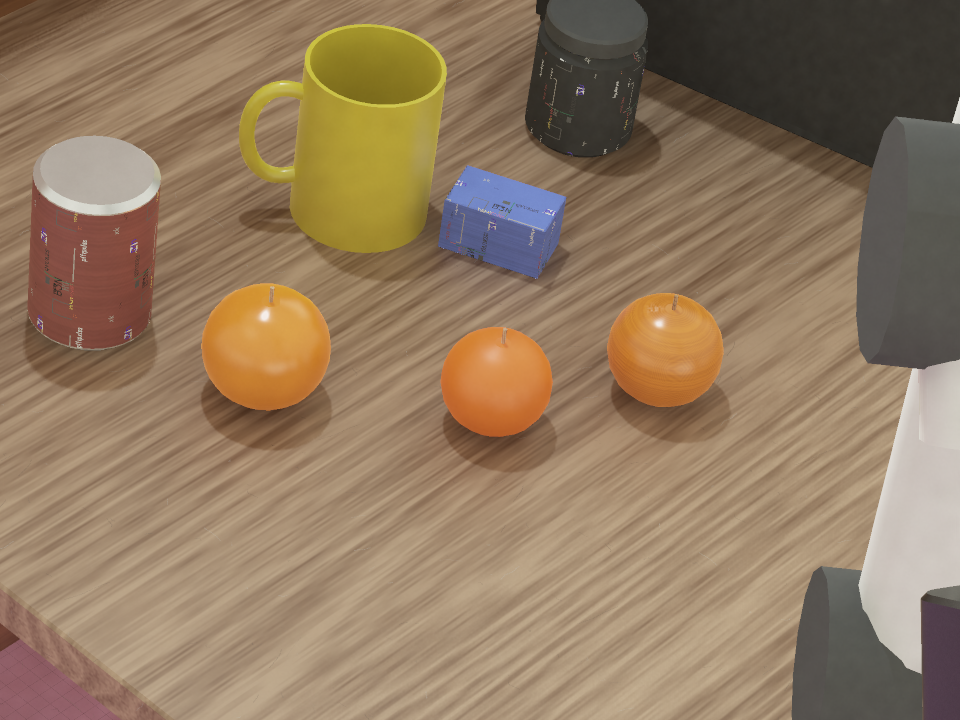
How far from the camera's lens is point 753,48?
7.036ft

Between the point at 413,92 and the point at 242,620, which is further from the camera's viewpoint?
the point at 413,92

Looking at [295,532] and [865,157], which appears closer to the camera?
[295,532]

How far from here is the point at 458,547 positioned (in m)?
1.832

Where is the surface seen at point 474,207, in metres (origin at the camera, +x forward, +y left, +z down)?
(2.010, 0.003, -0.095)

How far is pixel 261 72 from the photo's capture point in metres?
2.158

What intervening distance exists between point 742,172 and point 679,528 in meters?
0.355

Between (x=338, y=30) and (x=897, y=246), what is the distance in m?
0.876

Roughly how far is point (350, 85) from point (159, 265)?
17.1 centimetres

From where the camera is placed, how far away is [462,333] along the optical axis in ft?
6.484

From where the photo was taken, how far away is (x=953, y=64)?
205.7cm

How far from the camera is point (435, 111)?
198.3 centimetres

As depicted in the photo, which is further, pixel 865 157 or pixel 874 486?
pixel 865 157

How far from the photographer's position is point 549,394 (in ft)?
6.203

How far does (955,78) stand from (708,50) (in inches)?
7.29

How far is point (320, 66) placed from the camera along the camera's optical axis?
79.31 inches

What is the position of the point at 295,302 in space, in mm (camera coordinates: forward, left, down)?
(1873, 107, -33)
